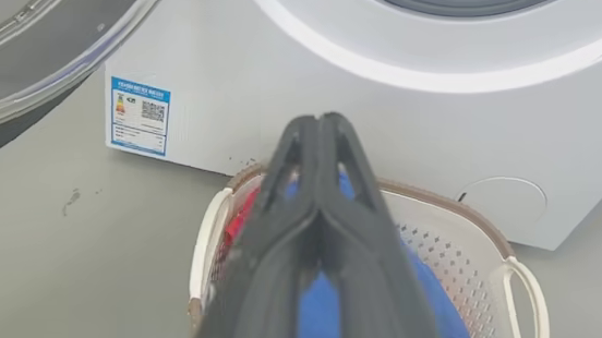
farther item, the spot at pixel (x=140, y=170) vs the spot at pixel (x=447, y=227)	spot at pixel (x=140, y=170)
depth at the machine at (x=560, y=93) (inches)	21.1
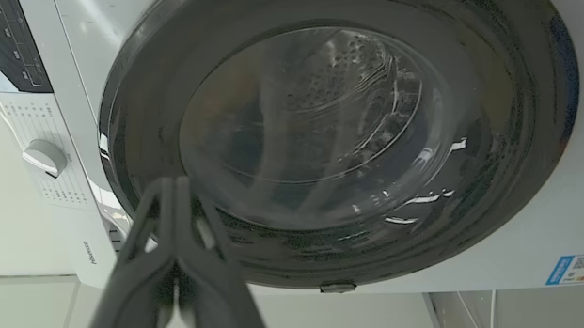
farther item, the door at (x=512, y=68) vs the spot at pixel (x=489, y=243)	spot at pixel (x=489, y=243)
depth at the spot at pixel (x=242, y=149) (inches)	23.5
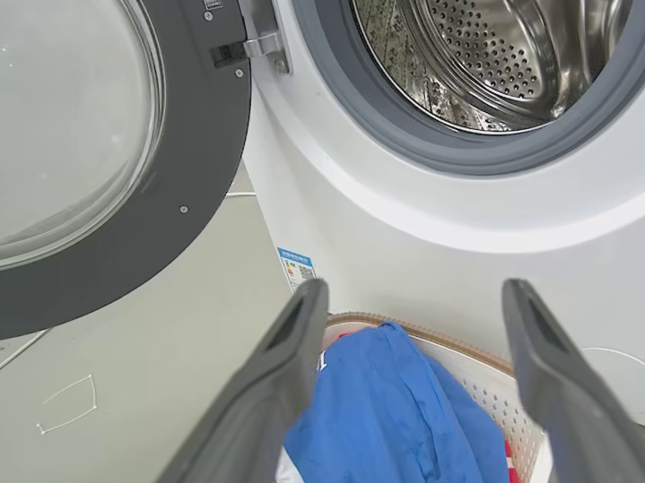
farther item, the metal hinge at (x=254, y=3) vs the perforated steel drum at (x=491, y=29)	perforated steel drum
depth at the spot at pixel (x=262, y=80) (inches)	20.9
